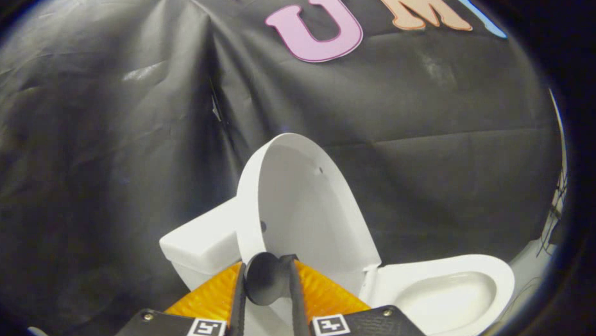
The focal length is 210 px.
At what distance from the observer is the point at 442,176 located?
53.3 cm

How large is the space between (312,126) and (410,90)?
35.9 centimetres

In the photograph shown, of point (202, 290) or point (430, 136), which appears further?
point (430, 136)

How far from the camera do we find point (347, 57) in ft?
1.915

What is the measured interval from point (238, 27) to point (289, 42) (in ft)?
0.884

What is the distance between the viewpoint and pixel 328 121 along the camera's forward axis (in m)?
0.673

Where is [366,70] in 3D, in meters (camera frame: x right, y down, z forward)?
(0.223, -0.352, 0.574)

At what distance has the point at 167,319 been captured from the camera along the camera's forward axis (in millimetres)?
49

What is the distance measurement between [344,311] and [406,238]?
2.242ft

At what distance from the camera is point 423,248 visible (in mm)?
593

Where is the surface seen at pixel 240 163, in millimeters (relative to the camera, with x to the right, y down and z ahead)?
(-185, -18, 667)

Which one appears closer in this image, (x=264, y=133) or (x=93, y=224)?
(x=93, y=224)

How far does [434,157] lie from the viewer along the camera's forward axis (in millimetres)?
538

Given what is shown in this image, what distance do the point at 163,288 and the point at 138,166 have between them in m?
0.354

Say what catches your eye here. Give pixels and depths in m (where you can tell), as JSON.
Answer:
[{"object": "dark round knob", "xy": [264, 277], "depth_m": 0.124}, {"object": "white toilet lid", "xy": [301, 207]}]

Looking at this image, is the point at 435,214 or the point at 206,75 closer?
the point at 435,214

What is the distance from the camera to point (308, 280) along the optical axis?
0.108 m

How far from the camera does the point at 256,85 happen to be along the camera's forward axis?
27.96 inches
